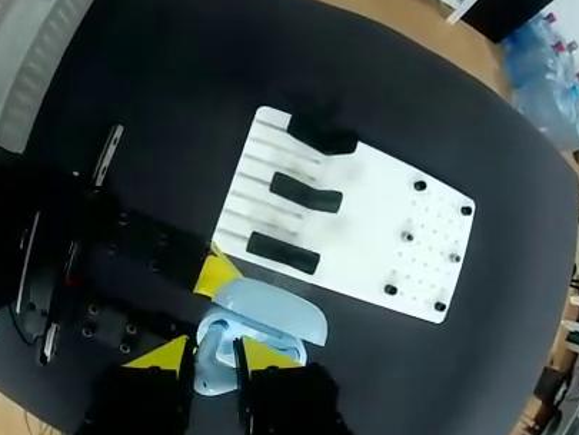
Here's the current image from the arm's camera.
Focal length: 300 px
Q1. the spot at <208, 132> further than 400 millimetres from cam
Yes or no?
A1. no

Q2. Distance to the spot at <25, 53> exceeds distance to the spot at <33, 221> by how much? Reply in plain English.
A2. The front-to-back separation from the spot at <33, 221> back to the spot at <25, 53> is 96 millimetres.

Q3. What is the distance between the camera and the spot at <369, 122>? Reply in plain English.
A3. The camera depth at the spot at <369, 122> is 327 millimetres.

